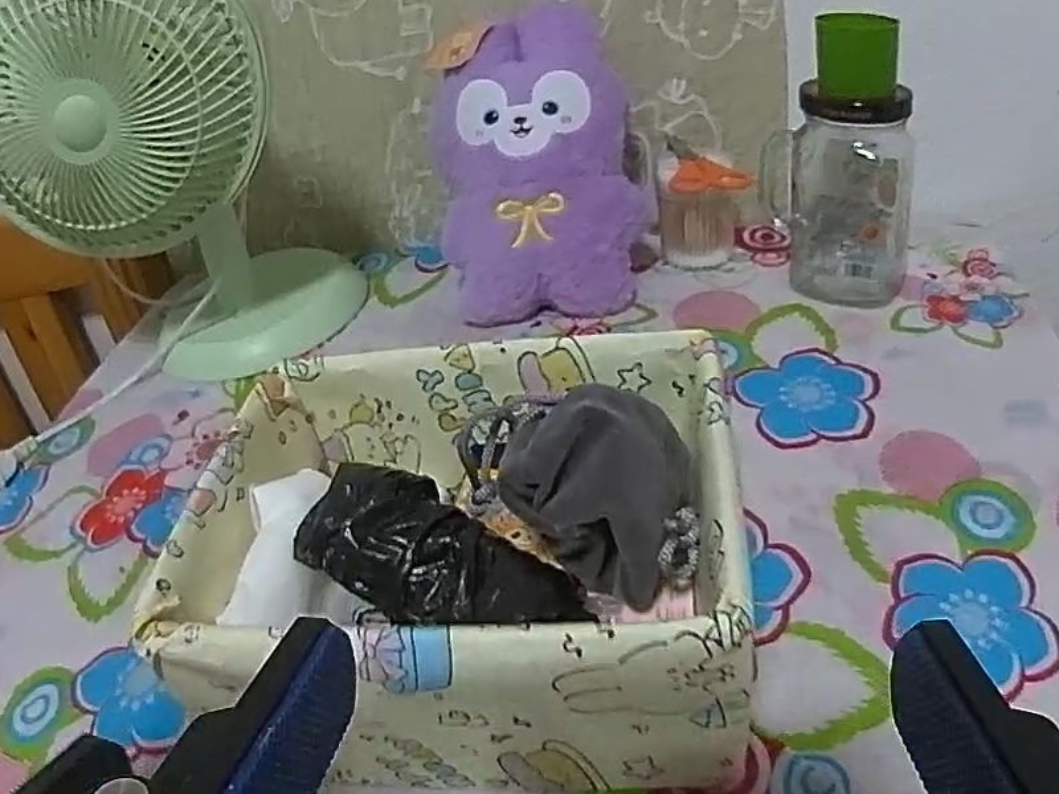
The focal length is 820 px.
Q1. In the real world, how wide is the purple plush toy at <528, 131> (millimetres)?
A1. 124 millimetres

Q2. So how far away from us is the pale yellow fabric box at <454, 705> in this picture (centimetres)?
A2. 22.8 centimetres

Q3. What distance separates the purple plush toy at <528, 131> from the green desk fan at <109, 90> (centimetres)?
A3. 26.5 centimetres

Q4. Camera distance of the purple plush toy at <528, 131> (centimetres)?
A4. 50.2 centimetres

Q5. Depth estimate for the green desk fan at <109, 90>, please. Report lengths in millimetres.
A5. 360 millimetres

